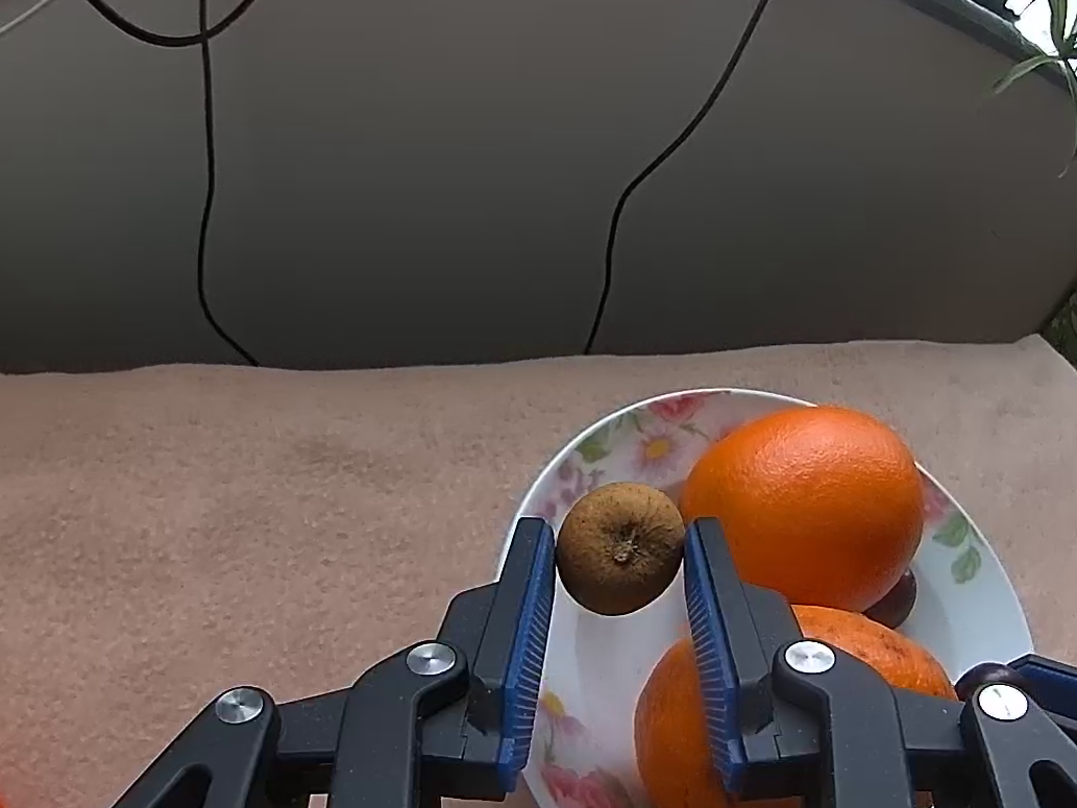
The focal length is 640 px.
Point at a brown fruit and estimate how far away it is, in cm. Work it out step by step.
Pixel: (620, 549)
Edge pixels: (620, 482), (620, 615)
Size in pixels = 615 − 482 = 133 px
Physical size ≈ 2.6 cm
Depth = focal length × physical size / size in pixels = 640 × 2.6 / 133 = 12.5 cm
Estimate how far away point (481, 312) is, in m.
0.39
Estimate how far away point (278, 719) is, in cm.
6.6
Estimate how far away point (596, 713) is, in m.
0.14
